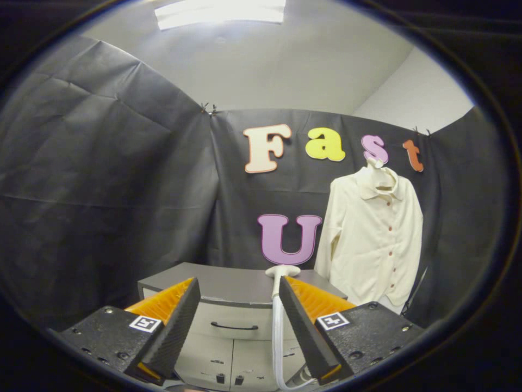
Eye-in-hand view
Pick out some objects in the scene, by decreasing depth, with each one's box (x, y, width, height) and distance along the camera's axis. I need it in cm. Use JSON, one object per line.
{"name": "beige letter F", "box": [243, 124, 48, 49], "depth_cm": 94.0}
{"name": "yellow letter a", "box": [306, 127, 40, 35], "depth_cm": 91.2}
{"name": "purple letter U", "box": [258, 215, 64, 50], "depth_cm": 89.3}
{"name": "purple letter s", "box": [362, 135, 26, 29], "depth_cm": 87.4}
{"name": "white clothes hanger", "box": [366, 157, 30, 34], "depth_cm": 52.0}
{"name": "cream button-up shirt", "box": [314, 167, 109, 144], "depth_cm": 45.4}

